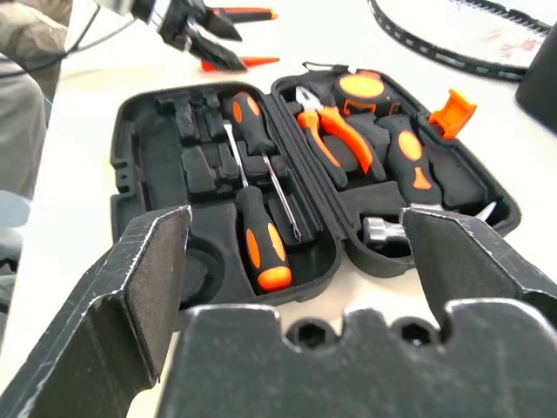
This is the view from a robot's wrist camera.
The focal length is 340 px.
Prompt: From where the camera is, is pixel [31, 134] the more distant one compared to pixel [236, 62]? Return a boolean.
Response: true

Prompt: How much is the distance from pixel [516, 327] to pixel [31, 134], in cm? Leave out the unit.
Response: 92.0

Prompt: Need depth of pixel [516, 327] from the camera. In cm, please. Leave out the unit.
Response: 4.7

Prompt: does pixel [240, 86] sit further than 71 centimeters away from the lens
Return a boolean.
Response: false

Prompt: Pixel [86, 59] or pixel [259, 154], which one's closer?
Response: pixel [259, 154]

Prompt: Please report the distance between the lens and pixel [197, 176]. In cm, please. Leave out the unit.
Response: 26.8

Prompt: Pixel [86, 59] is how far from pixel [236, 62], in cm? Leave out the unit.
Response: 19.2

Prompt: what's the real distance pixel [197, 176] to pixel [240, 86]
In cm, please. Leave out the unit.
Response: 13.3

